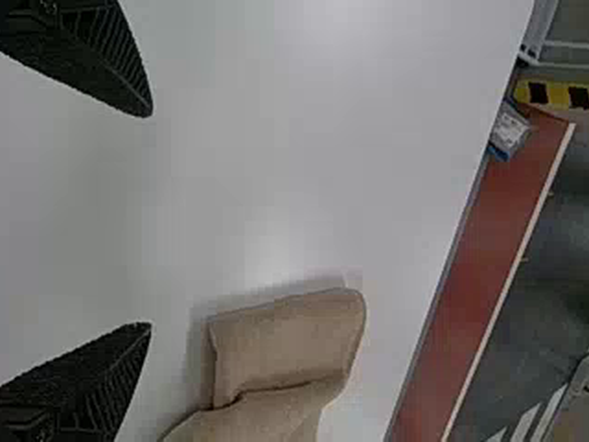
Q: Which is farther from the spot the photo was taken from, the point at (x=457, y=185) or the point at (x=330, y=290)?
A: the point at (x=457, y=185)
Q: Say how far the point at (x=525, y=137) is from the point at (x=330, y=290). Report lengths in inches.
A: around 75.4 in
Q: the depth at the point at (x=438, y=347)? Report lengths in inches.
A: around 100.3 in
